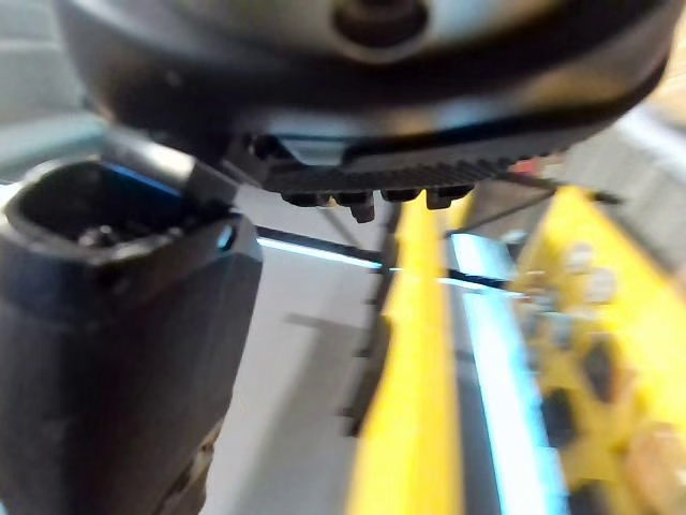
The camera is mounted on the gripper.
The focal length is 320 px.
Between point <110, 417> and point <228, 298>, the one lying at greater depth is point <228, 298>.
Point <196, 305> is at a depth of 2.4 inches.
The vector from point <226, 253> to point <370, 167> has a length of 1.3 inches.
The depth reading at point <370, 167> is 2.5 inches.
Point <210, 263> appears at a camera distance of 2.4 inches.
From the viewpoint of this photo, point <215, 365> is 2.8 inches away.
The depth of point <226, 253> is 2.5 inches.
